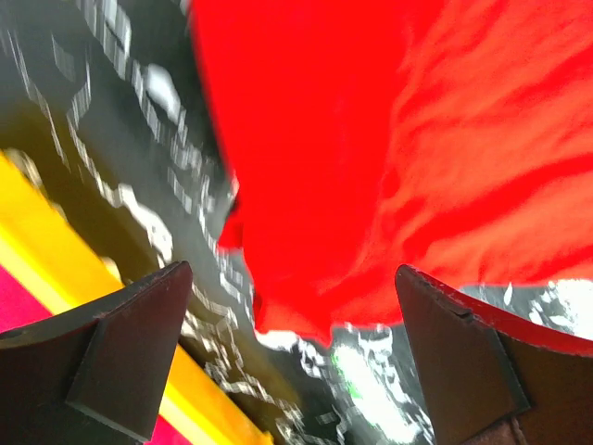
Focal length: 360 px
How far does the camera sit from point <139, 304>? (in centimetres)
10.1 cm from the camera.
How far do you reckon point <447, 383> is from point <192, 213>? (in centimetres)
Estimated: 18.2 cm.
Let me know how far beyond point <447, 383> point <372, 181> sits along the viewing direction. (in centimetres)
Around 13.3 cm deeper.
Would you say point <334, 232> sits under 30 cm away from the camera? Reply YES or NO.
YES
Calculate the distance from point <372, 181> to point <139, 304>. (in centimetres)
That's roughly 16.8 cm.
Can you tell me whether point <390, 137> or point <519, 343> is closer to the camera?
Point <519, 343> is in front.
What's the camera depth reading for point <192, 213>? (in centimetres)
Point <192, 213> sits about 23.5 cm away.
